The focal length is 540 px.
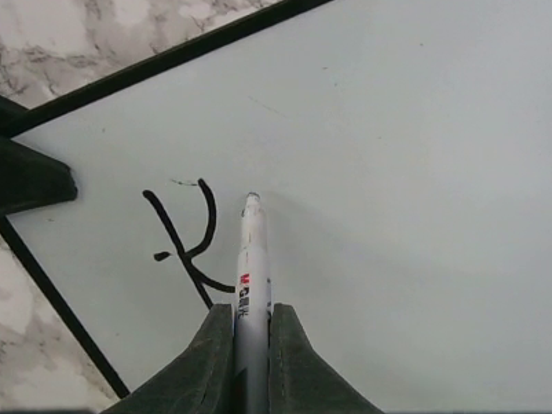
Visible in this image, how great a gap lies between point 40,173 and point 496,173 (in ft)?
0.504

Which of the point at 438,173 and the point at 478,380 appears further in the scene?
the point at 478,380

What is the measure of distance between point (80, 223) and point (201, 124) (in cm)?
5.9

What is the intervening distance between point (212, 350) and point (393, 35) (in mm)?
112

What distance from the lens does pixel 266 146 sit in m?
0.183

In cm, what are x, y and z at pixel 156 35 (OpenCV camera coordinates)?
(-9.5, -13.6, 43.8)

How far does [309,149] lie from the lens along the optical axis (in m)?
0.183

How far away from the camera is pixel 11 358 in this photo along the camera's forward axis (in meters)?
0.405

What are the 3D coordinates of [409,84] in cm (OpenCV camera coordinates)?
(4.2, -3.9, 17.4)

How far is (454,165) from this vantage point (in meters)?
0.185

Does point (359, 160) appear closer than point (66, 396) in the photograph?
Yes

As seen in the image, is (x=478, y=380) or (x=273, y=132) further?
(x=478, y=380)

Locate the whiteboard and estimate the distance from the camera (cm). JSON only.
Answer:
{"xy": [471, 120], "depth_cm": 17.9}

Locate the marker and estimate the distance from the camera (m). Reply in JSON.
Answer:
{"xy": [251, 256], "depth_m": 0.157}

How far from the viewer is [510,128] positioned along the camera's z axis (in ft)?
0.590

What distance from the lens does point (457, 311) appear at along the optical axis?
20.9 cm

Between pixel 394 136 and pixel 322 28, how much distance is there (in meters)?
0.042

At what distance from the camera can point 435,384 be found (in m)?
0.225

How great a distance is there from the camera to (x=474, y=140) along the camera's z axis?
181mm
